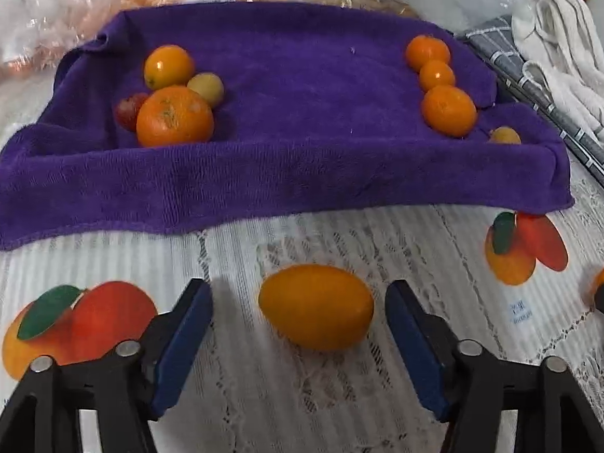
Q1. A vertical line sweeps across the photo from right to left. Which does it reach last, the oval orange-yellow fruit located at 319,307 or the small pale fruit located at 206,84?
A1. the small pale fruit

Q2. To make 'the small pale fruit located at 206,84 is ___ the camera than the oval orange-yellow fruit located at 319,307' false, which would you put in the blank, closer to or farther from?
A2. closer to

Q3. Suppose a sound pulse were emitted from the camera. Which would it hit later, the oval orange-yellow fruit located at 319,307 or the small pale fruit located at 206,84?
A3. the small pale fruit

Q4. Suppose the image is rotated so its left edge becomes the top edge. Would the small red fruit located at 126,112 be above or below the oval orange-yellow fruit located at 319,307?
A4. above

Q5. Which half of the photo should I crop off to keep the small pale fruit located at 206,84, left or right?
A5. right

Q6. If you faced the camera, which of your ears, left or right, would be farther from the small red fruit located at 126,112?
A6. left

